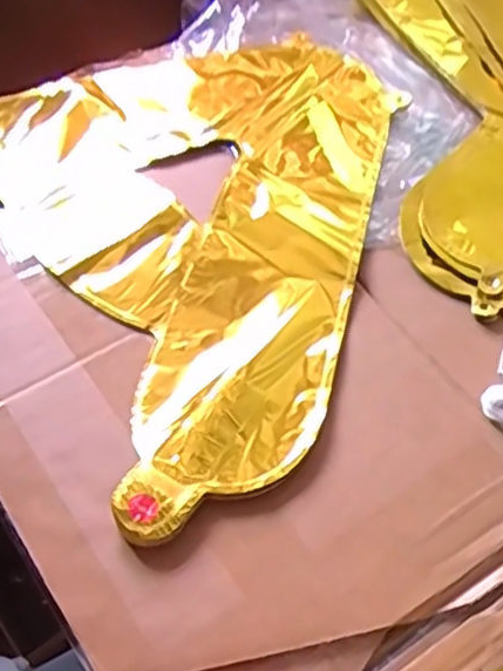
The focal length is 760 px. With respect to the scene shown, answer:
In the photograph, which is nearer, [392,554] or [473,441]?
[392,554]

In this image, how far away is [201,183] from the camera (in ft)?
1.86

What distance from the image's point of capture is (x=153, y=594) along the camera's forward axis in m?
0.37

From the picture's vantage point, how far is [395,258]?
0.51 meters

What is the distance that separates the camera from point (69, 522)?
1.314ft

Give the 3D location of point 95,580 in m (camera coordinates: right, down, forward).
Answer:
(-0.080, 0.125, 0.376)

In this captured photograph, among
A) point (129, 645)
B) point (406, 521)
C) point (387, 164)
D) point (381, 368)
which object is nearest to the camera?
point (129, 645)

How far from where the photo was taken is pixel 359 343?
1.509 ft

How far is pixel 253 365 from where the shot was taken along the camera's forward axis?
0.46 m

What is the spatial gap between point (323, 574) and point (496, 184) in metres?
0.30

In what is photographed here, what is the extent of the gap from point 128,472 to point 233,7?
0.45 meters

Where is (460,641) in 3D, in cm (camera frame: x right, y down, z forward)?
(10.2, 14.9, 35.4)

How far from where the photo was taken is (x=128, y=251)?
1.682 ft

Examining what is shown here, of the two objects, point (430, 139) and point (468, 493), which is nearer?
point (468, 493)

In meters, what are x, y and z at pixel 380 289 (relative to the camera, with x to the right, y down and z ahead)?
(0.082, -0.028, 0.492)

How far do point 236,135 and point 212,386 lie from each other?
224mm

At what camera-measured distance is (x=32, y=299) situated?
1.631ft

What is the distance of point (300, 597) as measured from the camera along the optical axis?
36.5 cm

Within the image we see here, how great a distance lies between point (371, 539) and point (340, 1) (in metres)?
0.52

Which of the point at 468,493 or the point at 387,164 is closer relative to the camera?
the point at 468,493

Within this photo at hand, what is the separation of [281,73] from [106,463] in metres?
0.37

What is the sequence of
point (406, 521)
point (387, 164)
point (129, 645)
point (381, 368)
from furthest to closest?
point (387, 164)
point (381, 368)
point (406, 521)
point (129, 645)

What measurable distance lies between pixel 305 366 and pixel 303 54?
31.5 cm
